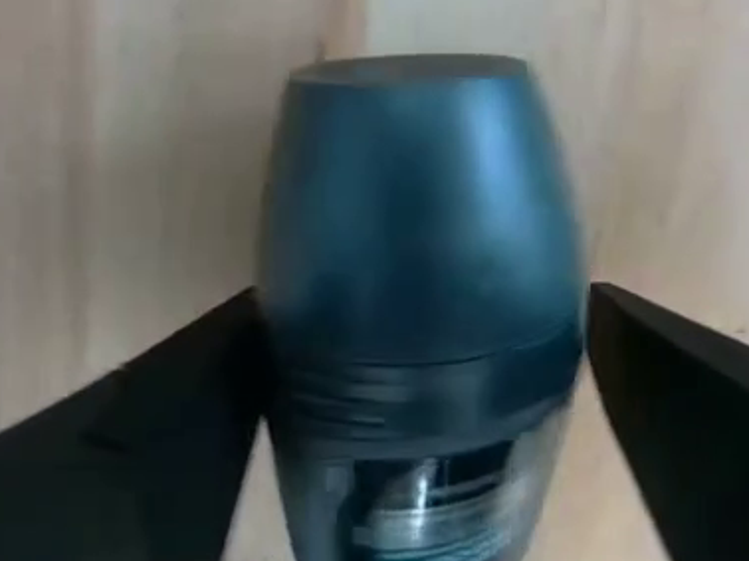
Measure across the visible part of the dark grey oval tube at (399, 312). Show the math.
Physical size ≈ 4.8 cm
Endpoints: (260, 312), (585, 312)
Size in the image = 585 - 260 = 325 px
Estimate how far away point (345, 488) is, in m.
0.087
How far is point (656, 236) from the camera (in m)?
0.118
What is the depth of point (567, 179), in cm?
10.7
